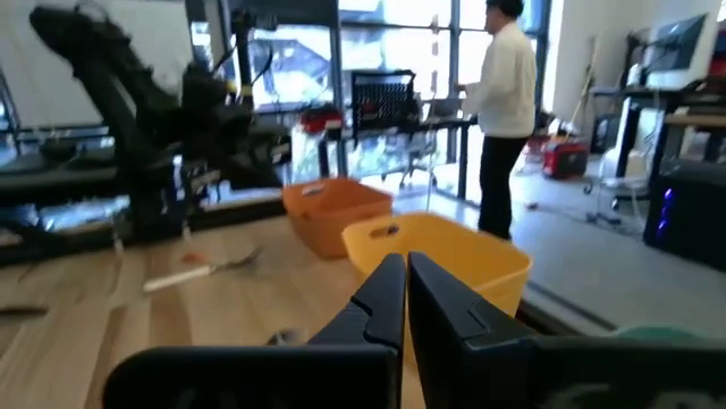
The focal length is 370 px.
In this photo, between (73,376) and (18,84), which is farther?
(18,84)

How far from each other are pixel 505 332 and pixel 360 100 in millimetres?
2482

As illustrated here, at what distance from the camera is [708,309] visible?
6.004 ft

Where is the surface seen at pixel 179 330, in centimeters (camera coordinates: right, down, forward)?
(-21.4, 14.1, 41.0)

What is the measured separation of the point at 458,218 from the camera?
3172 mm

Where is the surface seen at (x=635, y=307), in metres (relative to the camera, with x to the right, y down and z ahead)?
(1.368, 0.525, 1.862)

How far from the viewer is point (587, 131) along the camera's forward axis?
5273mm

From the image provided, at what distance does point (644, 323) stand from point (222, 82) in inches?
82.51

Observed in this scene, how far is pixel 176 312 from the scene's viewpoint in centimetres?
44.1

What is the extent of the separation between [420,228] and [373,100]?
210.6 cm

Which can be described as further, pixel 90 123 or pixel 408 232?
pixel 90 123

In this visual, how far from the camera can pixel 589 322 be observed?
5.808ft

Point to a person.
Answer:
(505, 91)

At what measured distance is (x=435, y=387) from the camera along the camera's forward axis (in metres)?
0.073

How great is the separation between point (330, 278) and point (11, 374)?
338 millimetres

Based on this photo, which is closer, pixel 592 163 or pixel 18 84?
pixel 18 84

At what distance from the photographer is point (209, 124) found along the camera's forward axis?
1.802ft

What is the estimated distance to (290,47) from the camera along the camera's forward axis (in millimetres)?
3542
